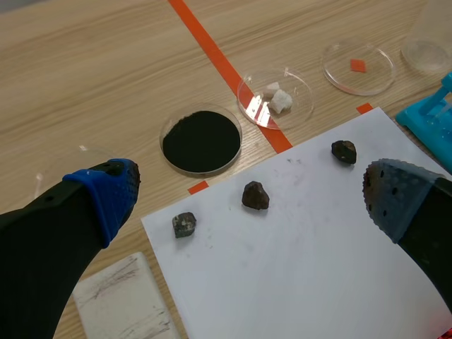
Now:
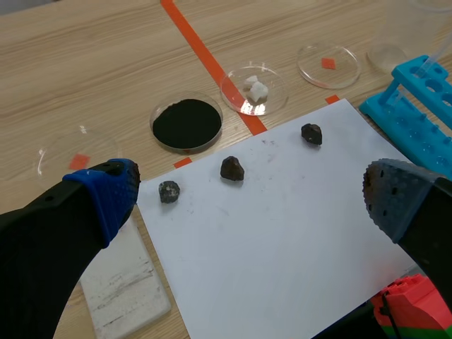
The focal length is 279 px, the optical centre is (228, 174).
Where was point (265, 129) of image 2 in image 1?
[290, 146]
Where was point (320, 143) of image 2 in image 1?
[354, 161]
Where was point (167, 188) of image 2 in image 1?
[183, 222]
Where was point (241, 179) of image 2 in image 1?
[266, 207]
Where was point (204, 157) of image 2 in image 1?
[222, 180]
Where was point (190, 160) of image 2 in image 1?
[206, 184]
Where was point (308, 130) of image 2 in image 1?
[340, 148]
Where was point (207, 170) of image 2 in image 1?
[226, 196]
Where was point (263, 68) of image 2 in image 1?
[284, 72]
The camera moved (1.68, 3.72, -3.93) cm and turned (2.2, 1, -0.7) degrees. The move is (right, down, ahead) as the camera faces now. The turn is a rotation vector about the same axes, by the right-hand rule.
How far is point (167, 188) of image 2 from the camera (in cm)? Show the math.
In image 1: (183, 222)
Lens distortion: small
Corrected for the turn = (183, 222) rotated by (-2.2, -1, 0.7) degrees = (177, 233)
Parallax in y = 233 - 188 = 45 px
Pixels from centre = 233 - 174 = 59 px
Depth = (focal length * move down - pixels from centre * move ahead) / parallax = (279 * 3.72 - 59 * (-3.93)) / 45 = (1037.88 - (-231.87)) / 45 = 1269.75 / 45 = 28.2 cm
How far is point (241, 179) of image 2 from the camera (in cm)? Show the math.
In image 1: (266, 207)
Lens distortion: small
Corrected for the turn = (266, 207) rotated by (-2.2, -1, 0.7) degrees = (261, 218)
Parallax in y = 218 - 179 = 39 px
Pixels from centre = 218 - 174 = 44 px
Depth = (focal length * move down - pixels from centre * move ahead) / parallax = (279 * 3.72 - 44 * (-3.93)) / 39 = (1037.88 - (-172.92)) / 39 = 1210.8 / 39 = 31.0 cm
